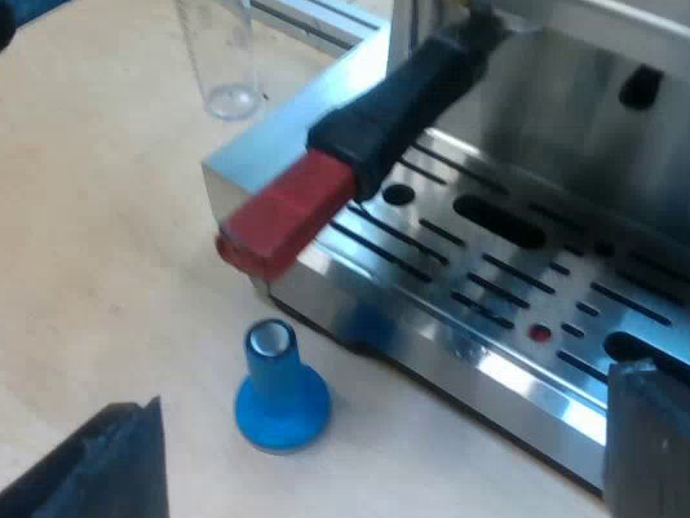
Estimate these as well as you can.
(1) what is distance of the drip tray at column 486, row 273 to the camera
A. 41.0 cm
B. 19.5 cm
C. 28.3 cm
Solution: A. 41.0 cm
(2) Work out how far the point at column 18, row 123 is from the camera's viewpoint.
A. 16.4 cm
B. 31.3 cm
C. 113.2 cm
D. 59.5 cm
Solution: D. 59.5 cm
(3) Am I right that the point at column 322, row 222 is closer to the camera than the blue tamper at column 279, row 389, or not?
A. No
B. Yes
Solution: B. Yes
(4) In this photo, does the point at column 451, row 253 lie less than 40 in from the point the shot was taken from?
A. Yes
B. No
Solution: A. Yes
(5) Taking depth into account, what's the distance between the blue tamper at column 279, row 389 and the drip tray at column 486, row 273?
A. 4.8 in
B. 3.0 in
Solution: A. 4.8 in
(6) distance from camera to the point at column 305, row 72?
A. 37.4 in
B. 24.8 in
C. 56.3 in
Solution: B. 24.8 in
